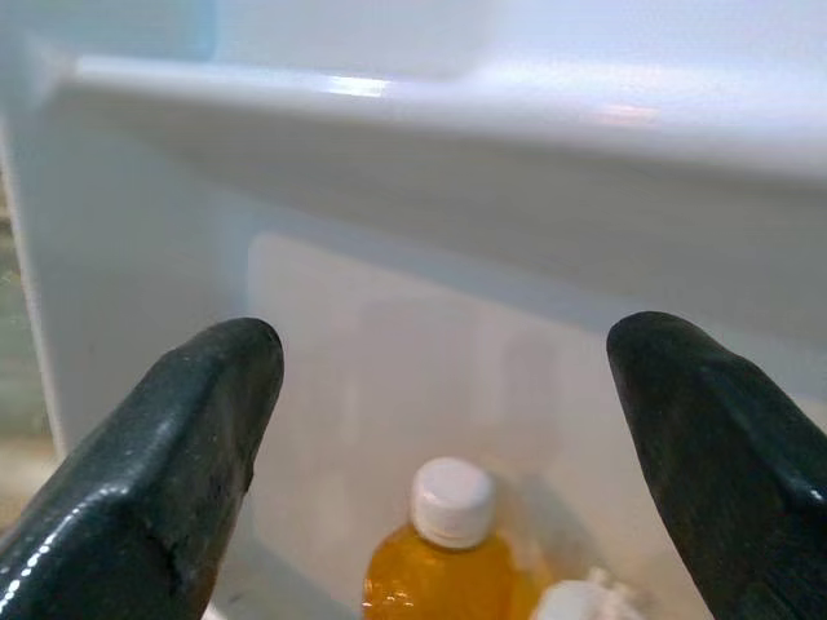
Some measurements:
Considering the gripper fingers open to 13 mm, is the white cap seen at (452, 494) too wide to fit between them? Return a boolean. true
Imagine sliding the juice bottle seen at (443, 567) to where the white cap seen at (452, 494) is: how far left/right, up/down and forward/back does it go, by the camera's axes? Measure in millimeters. right: 3 mm, then up: 27 mm, then back: 5 mm
